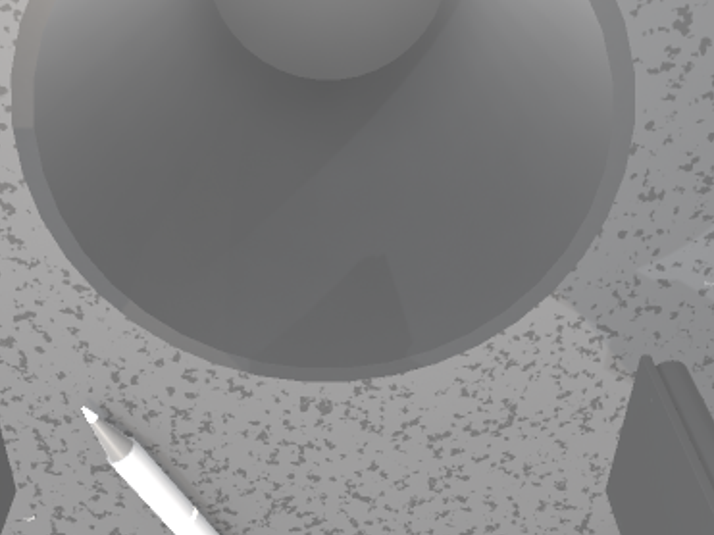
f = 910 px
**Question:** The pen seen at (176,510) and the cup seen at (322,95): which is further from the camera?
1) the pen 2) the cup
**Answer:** 1

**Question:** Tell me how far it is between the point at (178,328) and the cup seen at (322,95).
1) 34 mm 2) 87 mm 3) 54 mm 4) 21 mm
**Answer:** 2

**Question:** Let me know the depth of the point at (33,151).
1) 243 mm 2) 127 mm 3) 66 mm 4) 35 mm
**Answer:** 2

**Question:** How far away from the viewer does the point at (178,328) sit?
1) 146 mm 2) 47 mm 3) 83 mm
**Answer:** 1

